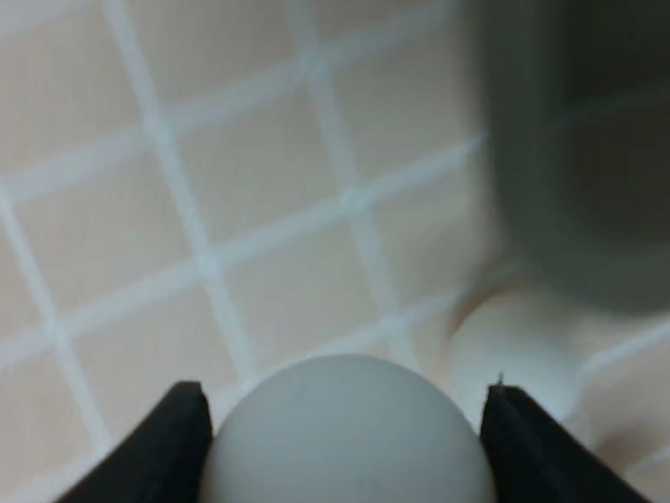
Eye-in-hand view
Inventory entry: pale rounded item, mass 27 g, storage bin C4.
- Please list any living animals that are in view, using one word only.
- None
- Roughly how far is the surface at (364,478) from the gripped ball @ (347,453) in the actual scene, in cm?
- 0.3 cm
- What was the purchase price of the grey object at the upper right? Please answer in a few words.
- The photo cannot show that.
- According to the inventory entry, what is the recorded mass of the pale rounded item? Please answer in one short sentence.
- The recorded mass is 27 g.
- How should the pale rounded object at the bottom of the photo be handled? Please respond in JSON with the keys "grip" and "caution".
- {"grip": "Hold it evenly from both sides with light, steady pressure.", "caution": "Its curved surface may slip or roll, so release it gently."}
